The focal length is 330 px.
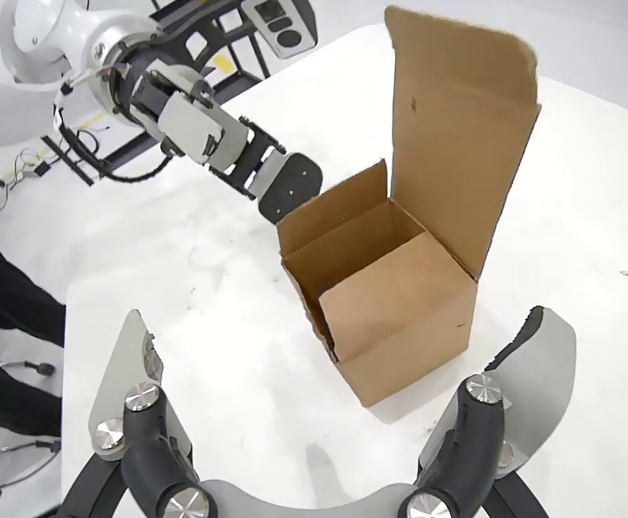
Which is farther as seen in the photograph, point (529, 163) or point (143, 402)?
point (529, 163)

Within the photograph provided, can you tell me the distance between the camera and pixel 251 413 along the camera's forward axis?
0.773 ft

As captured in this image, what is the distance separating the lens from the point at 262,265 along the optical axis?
32.4cm

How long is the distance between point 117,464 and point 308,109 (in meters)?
0.476

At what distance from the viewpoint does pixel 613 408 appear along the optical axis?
167mm

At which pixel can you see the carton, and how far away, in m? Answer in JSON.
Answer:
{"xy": [403, 321], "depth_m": 0.158}

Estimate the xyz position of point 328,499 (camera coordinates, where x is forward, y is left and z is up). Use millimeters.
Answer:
(186, -7, -142)

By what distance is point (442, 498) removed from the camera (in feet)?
0.185

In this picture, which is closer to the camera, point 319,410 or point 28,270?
point 319,410

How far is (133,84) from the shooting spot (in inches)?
9.54

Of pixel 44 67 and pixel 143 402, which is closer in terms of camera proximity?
pixel 143 402

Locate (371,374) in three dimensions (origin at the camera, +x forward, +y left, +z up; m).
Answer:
(0.176, -0.029, -0.062)

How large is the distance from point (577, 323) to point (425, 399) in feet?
0.357

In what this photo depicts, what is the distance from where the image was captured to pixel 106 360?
0.315m

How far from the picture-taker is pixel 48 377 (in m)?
1.185

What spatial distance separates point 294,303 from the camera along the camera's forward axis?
28.4 cm

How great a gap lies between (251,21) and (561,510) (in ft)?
1.130

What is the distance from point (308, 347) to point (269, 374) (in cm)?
3.5
